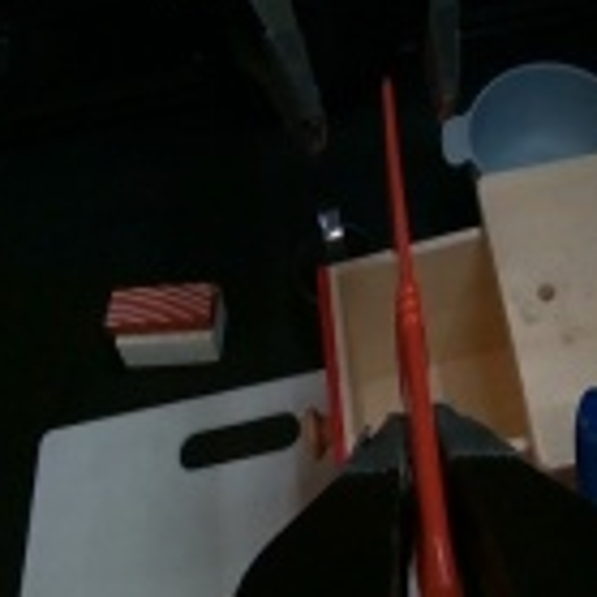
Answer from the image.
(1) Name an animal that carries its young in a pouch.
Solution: A kangaroo
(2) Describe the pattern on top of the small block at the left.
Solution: White stripes on red
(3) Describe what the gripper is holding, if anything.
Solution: The gripper is holding a long, thin red stick that tapers to a point.
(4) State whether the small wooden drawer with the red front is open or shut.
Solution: The drawer is open.
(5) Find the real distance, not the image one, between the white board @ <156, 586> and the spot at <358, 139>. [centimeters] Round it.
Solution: 32 cm.
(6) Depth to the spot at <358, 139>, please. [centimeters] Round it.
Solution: 58 cm.
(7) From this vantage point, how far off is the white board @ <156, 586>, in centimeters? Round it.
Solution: 41 cm.
